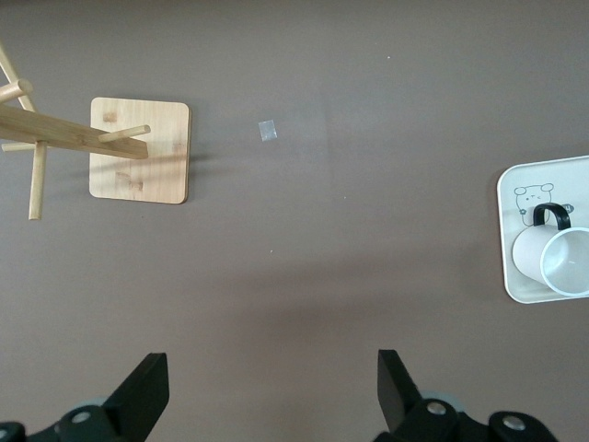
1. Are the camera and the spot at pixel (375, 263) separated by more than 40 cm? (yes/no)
yes
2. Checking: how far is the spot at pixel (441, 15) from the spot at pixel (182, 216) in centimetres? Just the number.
50.9
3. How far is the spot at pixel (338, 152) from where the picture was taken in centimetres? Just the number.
56.0
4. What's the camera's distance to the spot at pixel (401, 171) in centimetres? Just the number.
55.8
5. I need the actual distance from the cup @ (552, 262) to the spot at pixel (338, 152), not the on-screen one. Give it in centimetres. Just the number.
37.9
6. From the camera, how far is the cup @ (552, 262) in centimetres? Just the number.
55.6
